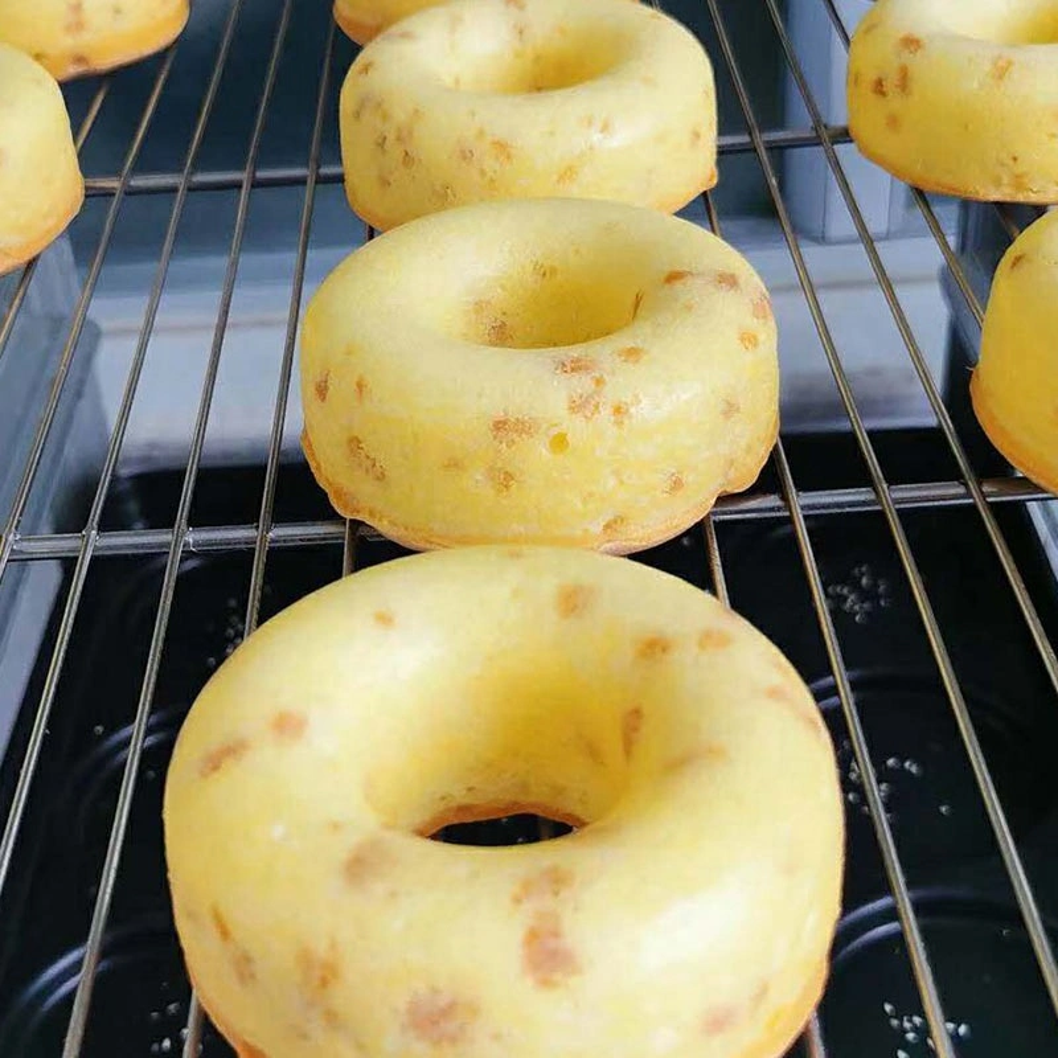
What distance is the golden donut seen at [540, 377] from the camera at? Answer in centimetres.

36.6

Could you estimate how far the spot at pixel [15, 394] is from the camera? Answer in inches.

20.4

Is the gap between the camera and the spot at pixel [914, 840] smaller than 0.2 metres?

no

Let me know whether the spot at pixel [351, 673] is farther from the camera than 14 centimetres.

yes

